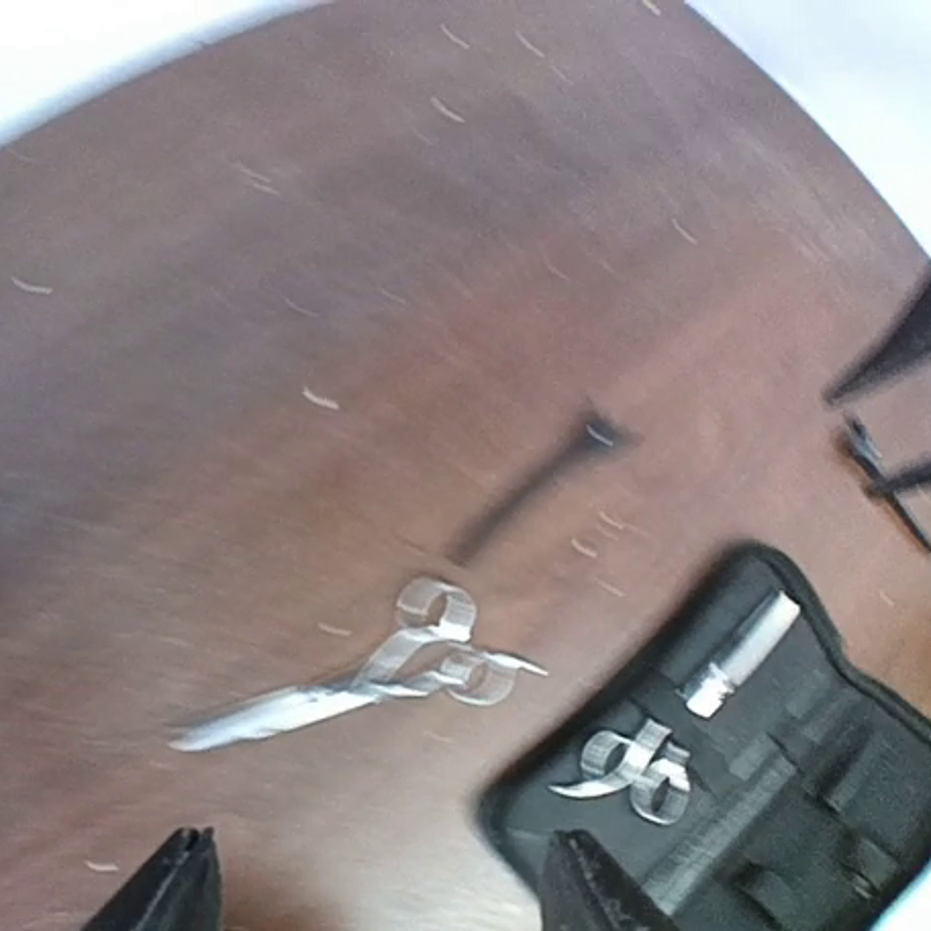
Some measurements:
- How much reach is still needed along the approach axis to get level with the black pouch at pixel (817, 791)? Use a full sentence.
- Ignoring sideways offset, the black pouch at pixel (817, 791) is ahead of the fingertips along the approach axis by 146 millimeters.
- Is the black pouch at pixel (817, 791) further left than the gripper is?
- no
